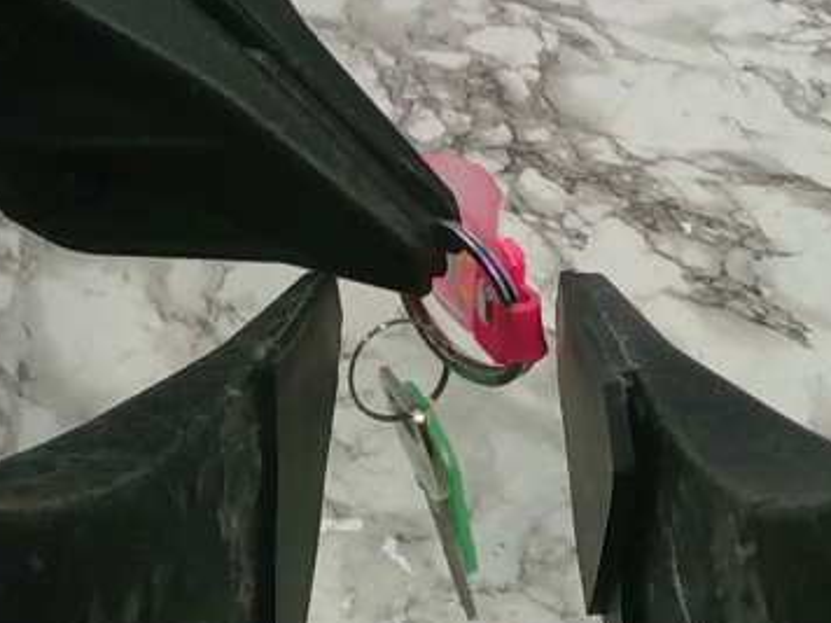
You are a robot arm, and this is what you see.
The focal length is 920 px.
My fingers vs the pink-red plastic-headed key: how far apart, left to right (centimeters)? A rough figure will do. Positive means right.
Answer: 1
